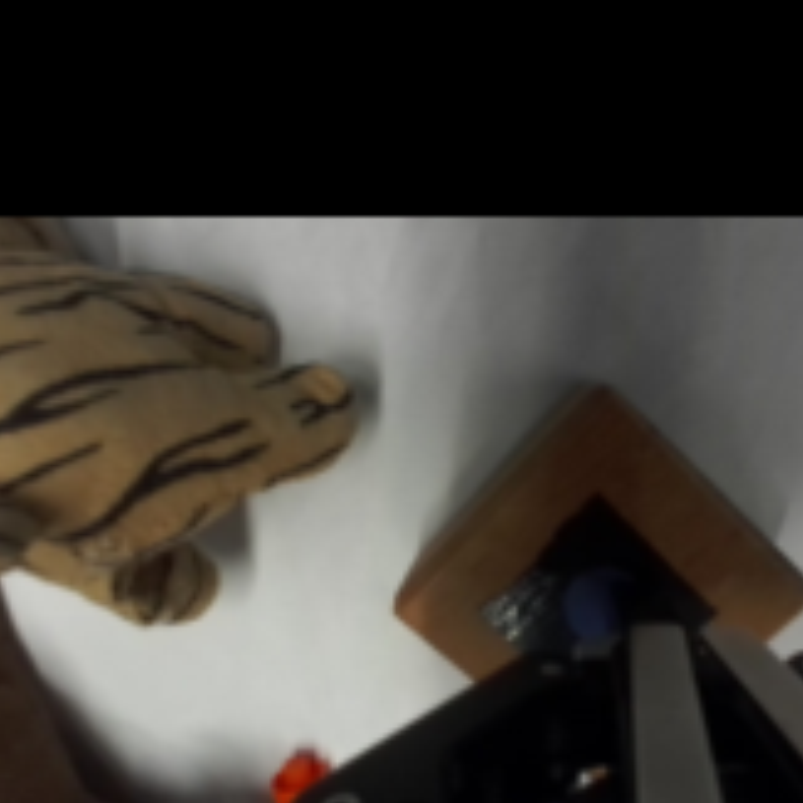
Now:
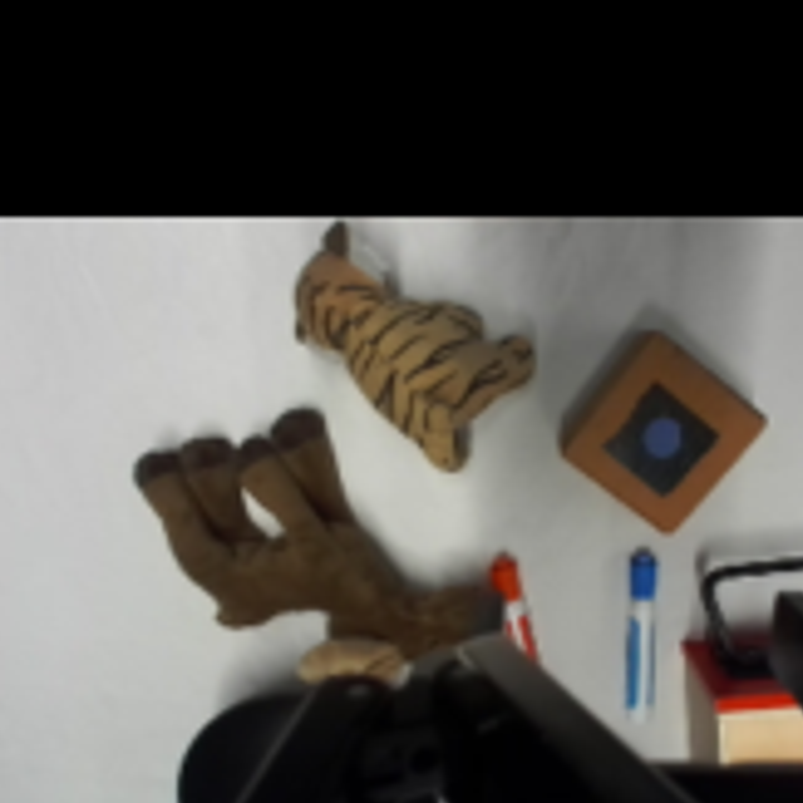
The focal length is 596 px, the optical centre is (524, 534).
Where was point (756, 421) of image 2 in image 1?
[792, 591]
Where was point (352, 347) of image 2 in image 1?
out of view
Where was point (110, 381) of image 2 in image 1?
out of view
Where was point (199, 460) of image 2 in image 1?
out of view
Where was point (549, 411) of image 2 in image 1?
[400, 510]
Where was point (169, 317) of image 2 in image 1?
out of view
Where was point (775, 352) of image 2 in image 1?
out of view
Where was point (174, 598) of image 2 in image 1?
out of view
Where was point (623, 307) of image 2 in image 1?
[553, 331]
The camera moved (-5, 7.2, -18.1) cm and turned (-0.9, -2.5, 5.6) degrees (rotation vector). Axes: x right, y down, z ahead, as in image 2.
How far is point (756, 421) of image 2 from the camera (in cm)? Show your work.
In image 1: (792, 591)
Lens distortion: small
Corrected for the turn = (792, 591) rotated by (0.9, 2.5, -5.6) degrees = (828, 554)
Shift in y = 554 − 421 = 133 px
Pixels from centre = 554 − 534 = 20 px
Depth = (focal length × move down − pixels from centre × move ahead) / shift = (596 × 7.2 − 20 × (-18.1)) / 133 = (4291.2 − (-362)) / 133 = 4653.2 / 133 = 35.0 cm
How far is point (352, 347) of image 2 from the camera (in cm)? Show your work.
In image 1: out of view, so can't triangulate
Estimated depth ≈ 32.0 cm
